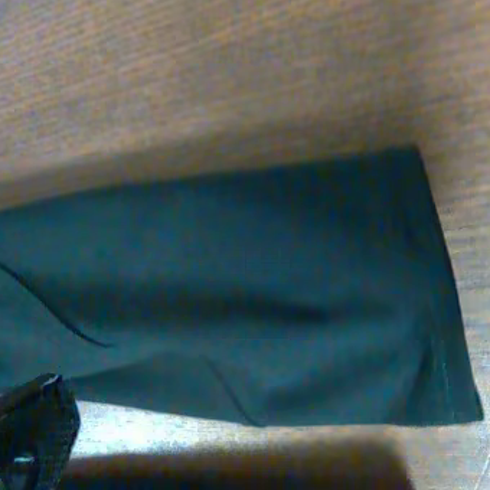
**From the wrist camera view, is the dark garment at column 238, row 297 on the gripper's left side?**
yes

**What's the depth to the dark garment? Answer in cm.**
Estimated at 16.2 cm.

